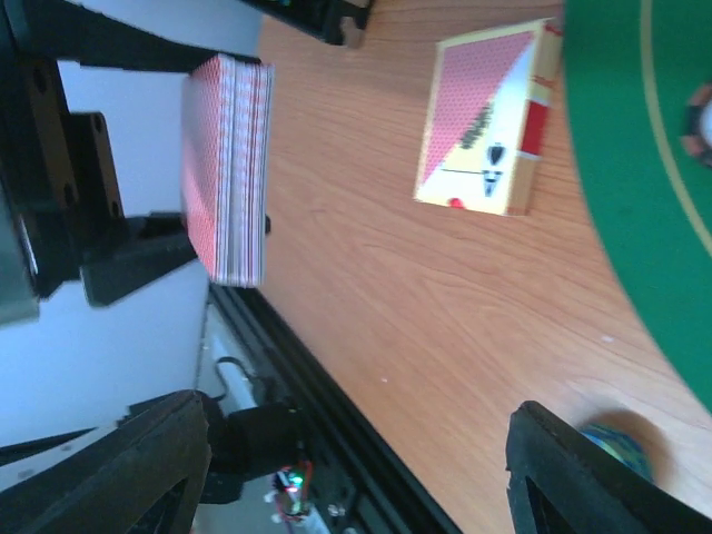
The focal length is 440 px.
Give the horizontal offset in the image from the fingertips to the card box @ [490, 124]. Something like 2.5 inches right.
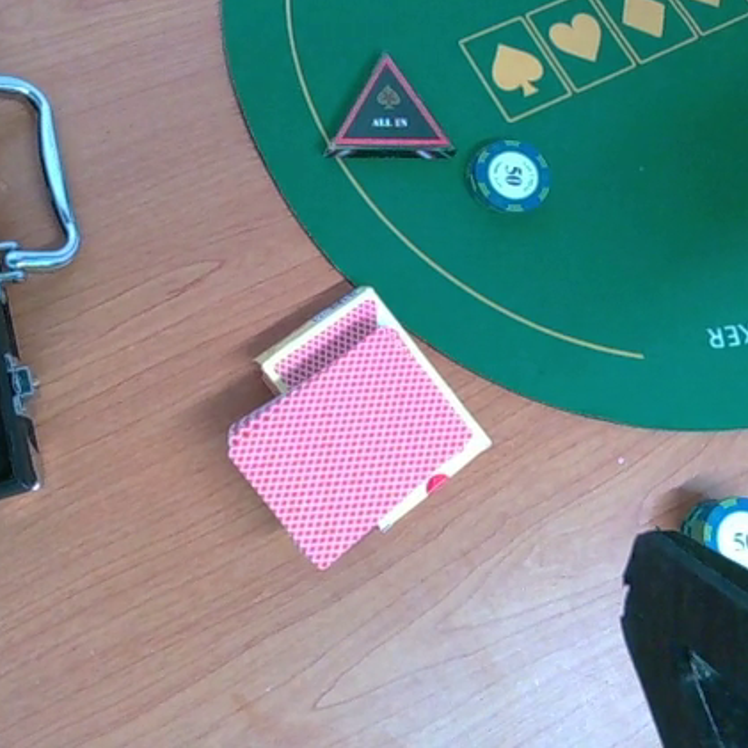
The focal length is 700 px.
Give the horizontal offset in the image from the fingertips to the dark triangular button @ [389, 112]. Something like 1.7 inches right.
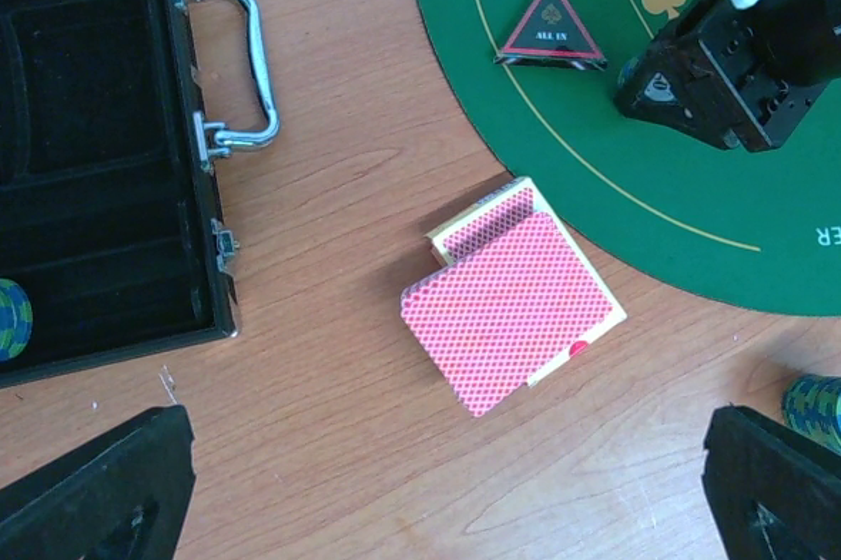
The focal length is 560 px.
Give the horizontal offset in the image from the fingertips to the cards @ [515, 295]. Something like 1.3 inches right.
